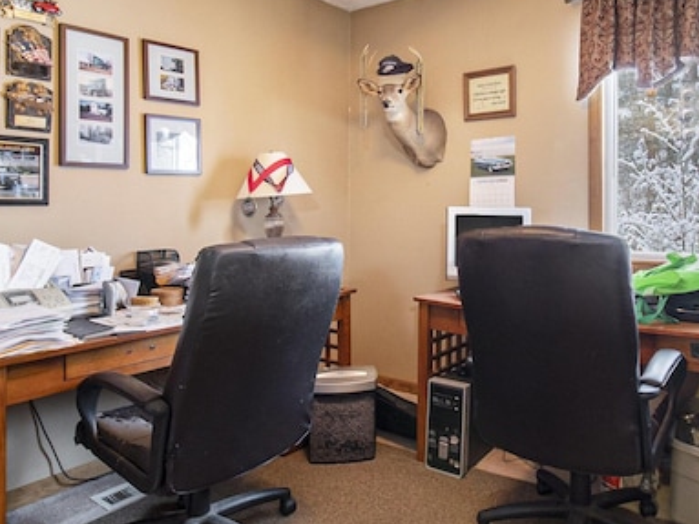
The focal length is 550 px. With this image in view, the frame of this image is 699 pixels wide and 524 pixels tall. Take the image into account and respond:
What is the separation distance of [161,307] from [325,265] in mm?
890

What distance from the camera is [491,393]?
1733mm

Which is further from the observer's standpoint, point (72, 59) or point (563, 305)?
point (72, 59)

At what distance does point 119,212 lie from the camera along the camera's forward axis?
2.65m

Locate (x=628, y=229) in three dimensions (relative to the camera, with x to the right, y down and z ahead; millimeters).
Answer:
(1372, -158, 2519)

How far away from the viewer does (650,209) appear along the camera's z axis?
8.03ft

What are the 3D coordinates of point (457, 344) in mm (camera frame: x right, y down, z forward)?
(557, 415, 2777)

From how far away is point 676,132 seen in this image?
2.35 meters

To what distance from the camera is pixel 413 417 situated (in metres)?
2.75

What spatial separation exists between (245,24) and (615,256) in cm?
243

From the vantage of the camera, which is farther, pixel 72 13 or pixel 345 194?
pixel 345 194

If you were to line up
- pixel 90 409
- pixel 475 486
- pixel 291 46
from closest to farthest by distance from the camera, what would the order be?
pixel 90 409 → pixel 475 486 → pixel 291 46

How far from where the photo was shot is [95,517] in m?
2.31

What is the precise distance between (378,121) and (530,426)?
2.31 m

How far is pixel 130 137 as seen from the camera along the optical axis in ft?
8.71

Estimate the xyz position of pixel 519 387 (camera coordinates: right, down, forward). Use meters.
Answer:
(0.52, 0.38, 1.65)

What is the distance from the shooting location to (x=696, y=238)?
2326 millimetres

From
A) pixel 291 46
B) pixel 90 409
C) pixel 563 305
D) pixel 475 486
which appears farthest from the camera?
pixel 291 46

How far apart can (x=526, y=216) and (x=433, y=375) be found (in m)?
0.90

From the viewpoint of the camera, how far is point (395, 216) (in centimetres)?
341

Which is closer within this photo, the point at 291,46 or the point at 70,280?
the point at 70,280

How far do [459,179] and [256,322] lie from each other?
1.83 m

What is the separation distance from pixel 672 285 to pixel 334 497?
1549 millimetres
